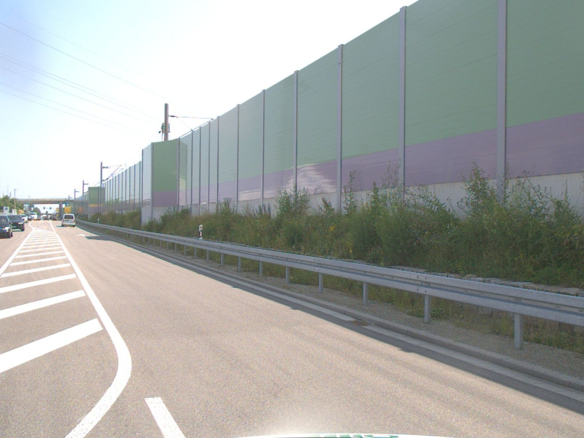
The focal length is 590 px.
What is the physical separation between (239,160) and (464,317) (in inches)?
826

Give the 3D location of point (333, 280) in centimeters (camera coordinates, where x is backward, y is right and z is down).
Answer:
(-1356, 95, 136)

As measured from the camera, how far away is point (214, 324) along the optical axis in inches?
352

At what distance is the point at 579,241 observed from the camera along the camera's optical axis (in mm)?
8939

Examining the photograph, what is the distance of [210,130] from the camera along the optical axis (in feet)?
114

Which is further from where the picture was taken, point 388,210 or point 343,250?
point 343,250

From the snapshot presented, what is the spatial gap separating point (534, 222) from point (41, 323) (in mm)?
7962

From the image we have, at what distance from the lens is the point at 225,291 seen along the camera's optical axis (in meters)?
13.3

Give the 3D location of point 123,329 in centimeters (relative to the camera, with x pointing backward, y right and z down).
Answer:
(-849, -238, 148)

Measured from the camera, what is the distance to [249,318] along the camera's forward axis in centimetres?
946

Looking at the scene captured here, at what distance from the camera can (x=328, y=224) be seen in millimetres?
18063

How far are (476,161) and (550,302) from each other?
4790 mm

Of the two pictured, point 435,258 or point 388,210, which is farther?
point 388,210

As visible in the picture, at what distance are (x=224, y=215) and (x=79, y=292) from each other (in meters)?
14.6

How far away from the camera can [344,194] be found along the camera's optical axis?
18795mm

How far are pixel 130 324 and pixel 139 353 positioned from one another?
79.9 inches

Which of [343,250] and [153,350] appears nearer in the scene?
[153,350]

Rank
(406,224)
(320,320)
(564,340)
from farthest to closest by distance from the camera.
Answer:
(406,224)
(320,320)
(564,340)

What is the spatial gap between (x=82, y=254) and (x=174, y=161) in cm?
1828

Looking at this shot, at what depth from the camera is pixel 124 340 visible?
7625 millimetres

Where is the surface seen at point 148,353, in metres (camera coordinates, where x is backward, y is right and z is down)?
(-6.83, -1.64, 1.47)

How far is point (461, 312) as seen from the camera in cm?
1029

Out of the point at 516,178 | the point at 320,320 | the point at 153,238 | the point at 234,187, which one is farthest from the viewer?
the point at 153,238
